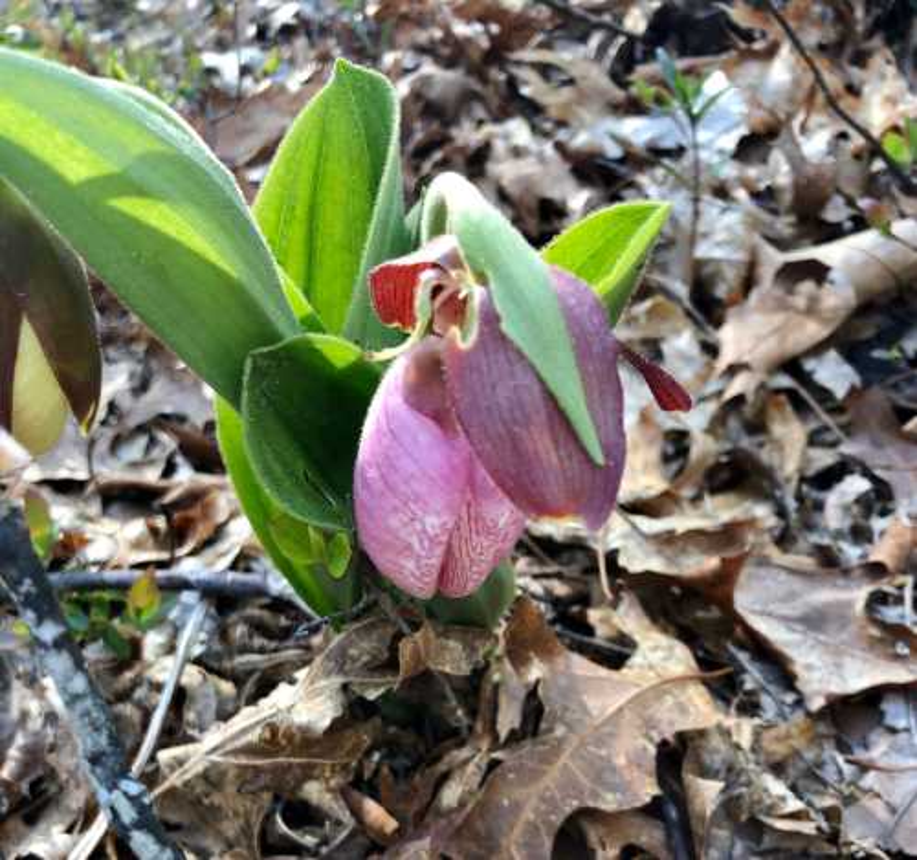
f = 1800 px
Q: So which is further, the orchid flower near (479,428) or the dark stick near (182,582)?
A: The dark stick is more distant.
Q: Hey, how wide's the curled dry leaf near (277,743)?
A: 1.0 inches, roughly.
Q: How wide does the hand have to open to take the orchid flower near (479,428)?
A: About 1.7 inches across.
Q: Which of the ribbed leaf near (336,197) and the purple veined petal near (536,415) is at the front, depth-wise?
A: The purple veined petal.
